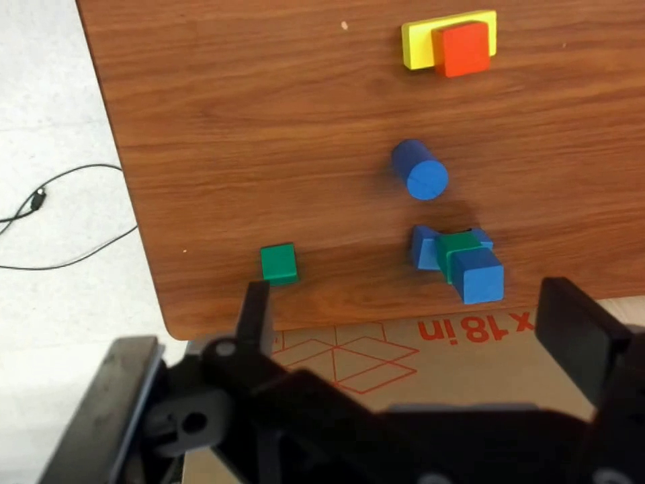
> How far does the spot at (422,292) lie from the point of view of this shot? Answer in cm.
46.7
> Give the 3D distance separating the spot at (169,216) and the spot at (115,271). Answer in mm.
997
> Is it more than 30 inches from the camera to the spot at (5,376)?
yes
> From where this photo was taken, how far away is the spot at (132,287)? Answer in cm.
134.5
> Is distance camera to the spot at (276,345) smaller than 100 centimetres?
yes
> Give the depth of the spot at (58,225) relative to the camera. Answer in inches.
49.7
